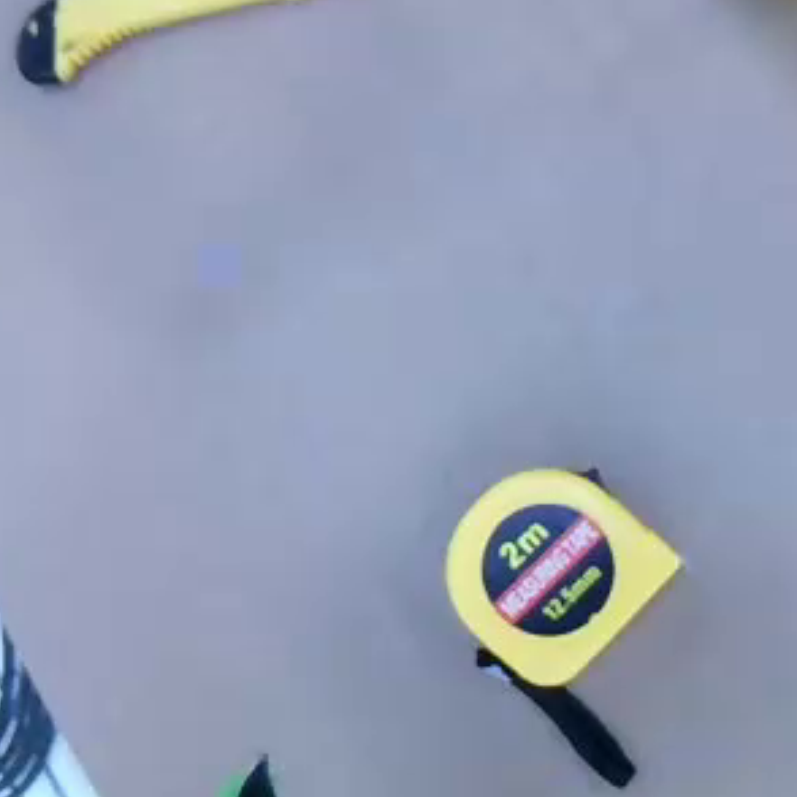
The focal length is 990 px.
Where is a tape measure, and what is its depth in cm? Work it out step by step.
Pixel: (554, 567)
Opposite edges: (479, 499), (615, 635)
Size in pixels = sqrt((615 - 479)^2 + (635 - 499)^2) = 192 px
True size ≈ 5.6 cm
Distance from the camera = focal length * true size / size in pixels = 990 * 5.6 / 192 = 28.9 cm
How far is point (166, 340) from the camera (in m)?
0.317
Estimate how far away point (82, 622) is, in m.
0.323
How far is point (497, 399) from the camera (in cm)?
30.7
